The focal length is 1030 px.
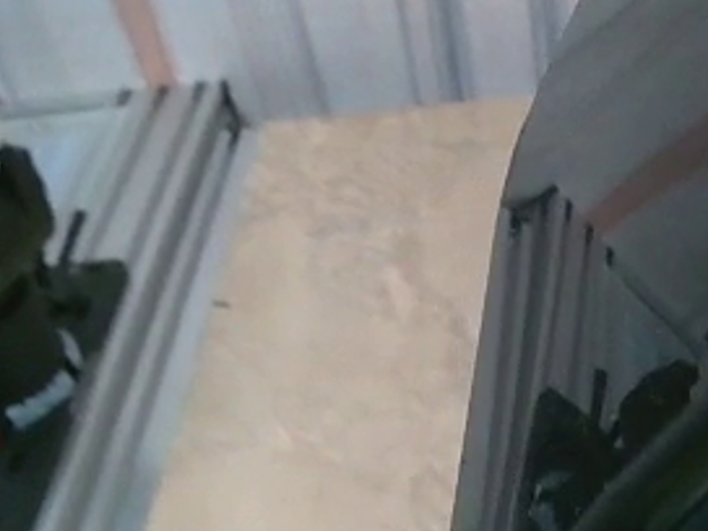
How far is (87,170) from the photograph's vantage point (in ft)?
2.432

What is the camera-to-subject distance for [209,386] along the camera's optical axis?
55.0 cm

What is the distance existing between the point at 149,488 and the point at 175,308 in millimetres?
133

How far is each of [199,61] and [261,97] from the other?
2.08 inches

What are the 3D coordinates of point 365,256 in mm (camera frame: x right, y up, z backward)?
(8, 5, -606)

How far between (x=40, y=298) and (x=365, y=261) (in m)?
0.176

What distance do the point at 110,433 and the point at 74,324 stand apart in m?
0.080

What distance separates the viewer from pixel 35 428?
0.542m

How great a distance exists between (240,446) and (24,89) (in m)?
0.439

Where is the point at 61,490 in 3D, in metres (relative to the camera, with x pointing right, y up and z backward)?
(-0.141, -0.110, -0.517)

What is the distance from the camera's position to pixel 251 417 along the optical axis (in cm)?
52.6

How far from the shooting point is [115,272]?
0.634 metres

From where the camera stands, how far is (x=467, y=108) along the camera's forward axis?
28.08 inches

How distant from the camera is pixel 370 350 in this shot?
54.6 cm

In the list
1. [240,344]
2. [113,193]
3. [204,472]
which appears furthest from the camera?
[113,193]

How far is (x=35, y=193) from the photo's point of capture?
533mm

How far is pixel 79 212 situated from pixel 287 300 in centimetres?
18.7

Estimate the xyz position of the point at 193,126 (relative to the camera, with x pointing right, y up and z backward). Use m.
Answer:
(-0.113, 0.100, -0.765)

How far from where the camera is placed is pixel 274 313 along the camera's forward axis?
585 mm

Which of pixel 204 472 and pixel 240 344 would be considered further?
pixel 240 344

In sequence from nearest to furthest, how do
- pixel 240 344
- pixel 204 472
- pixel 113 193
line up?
pixel 204 472
pixel 240 344
pixel 113 193
